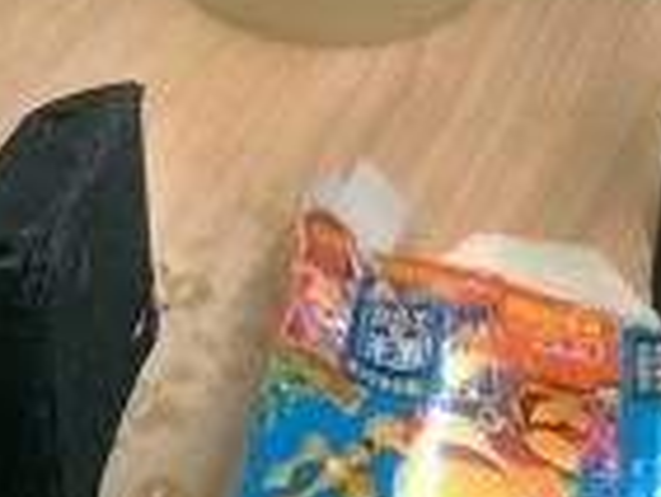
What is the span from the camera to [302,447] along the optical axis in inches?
9.05

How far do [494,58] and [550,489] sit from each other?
0.536 feet

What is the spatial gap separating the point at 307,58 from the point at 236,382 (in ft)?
0.403

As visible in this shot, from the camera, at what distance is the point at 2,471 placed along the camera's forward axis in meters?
0.084

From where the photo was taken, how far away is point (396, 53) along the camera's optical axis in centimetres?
34.6

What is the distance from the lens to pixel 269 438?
228 mm

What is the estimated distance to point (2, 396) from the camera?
81 millimetres

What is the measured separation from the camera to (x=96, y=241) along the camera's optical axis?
9.3cm

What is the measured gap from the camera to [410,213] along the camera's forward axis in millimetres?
308

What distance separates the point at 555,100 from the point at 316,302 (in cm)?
13.7

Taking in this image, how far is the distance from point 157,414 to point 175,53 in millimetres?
131

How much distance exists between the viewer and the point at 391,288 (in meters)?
0.258

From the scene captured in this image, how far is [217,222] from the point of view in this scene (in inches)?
11.80

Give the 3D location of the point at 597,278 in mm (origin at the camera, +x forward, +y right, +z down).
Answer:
(297, 78, 9)

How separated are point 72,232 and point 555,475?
18.1 cm

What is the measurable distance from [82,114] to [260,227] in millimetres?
198

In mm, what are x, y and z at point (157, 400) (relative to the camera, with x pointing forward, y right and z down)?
(266, -45, 39)

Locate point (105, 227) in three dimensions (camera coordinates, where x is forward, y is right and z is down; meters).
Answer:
(0.096, -0.021, -0.002)
